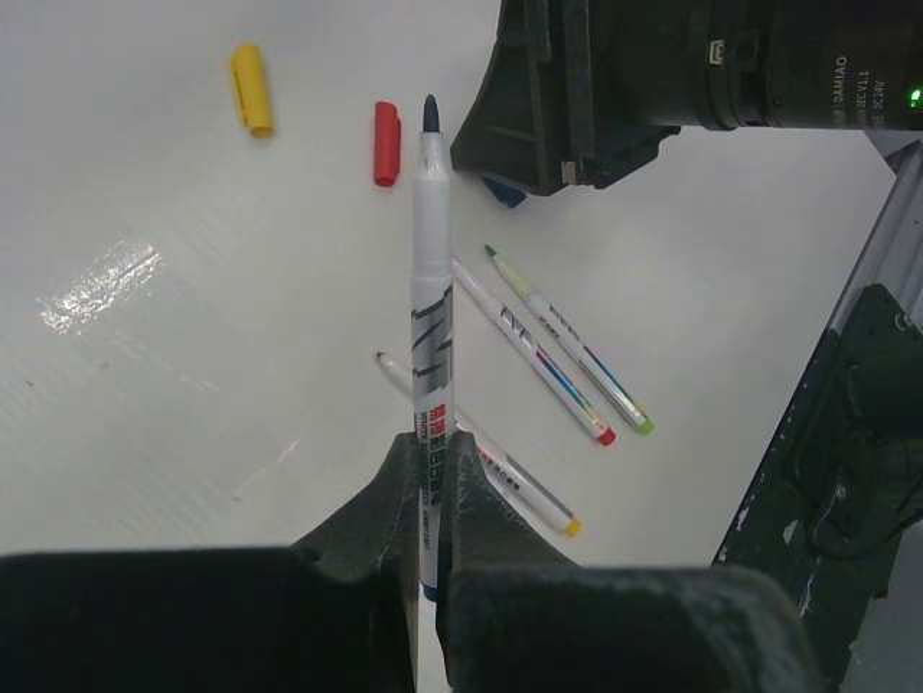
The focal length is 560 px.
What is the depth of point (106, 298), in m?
0.215
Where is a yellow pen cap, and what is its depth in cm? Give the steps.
Pixel: (248, 78)
Edges: (242, 45), (259, 138)
Size in the image = sqrt((259 - 242)^2 + (138 - 45)^2) = 95 px
True size ≈ 4.3 cm
Distance = focal length * true size / size in the image = 560 * 4.3 / 95 = 25.3 cm
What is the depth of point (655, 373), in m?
0.329
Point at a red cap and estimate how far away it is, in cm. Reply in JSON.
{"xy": [385, 114], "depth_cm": 27.8}
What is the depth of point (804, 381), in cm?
38.7
